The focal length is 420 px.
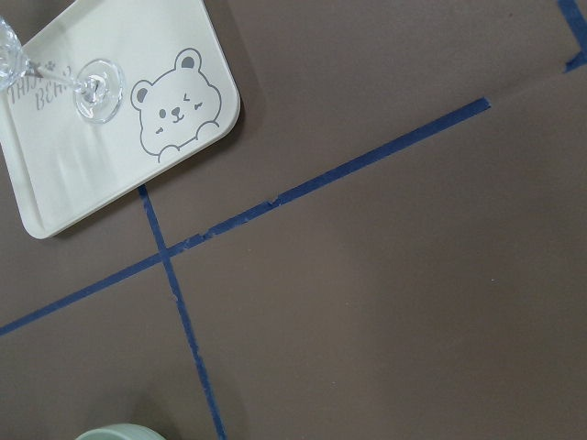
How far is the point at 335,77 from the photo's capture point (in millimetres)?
364

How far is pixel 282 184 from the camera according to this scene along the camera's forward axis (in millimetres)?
383

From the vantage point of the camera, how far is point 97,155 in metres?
0.463

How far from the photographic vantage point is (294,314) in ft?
1.239

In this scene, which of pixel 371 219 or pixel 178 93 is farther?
pixel 178 93

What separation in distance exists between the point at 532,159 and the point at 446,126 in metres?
0.066

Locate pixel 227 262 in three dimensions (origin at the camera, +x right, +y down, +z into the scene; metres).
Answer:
(-0.064, 0.042, 0.404)

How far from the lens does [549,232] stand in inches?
11.95

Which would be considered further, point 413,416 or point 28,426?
point 28,426

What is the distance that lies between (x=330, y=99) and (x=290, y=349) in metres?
0.223

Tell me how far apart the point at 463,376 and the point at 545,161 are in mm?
171

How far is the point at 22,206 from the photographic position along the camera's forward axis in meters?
0.497

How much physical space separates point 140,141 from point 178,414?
281 millimetres

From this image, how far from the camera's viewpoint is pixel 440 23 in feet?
1.090

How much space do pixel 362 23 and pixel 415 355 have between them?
0.276m

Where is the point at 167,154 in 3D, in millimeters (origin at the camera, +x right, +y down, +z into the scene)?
(-128, -65, 428)

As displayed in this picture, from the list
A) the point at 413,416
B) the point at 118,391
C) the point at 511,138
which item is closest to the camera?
the point at 511,138

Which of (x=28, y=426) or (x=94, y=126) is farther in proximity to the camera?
(x=28, y=426)

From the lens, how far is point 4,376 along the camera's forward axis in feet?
1.723

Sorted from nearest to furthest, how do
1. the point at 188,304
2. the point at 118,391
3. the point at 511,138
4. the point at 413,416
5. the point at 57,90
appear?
the point at 511,138
the point at 413,416
the point at 188,304
the point at 118,391
the point at 57,90

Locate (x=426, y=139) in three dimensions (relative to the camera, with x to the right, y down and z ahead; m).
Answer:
(0.104, -0.063, 0.336)

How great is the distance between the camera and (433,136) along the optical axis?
334mm

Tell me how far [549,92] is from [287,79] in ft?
0.682
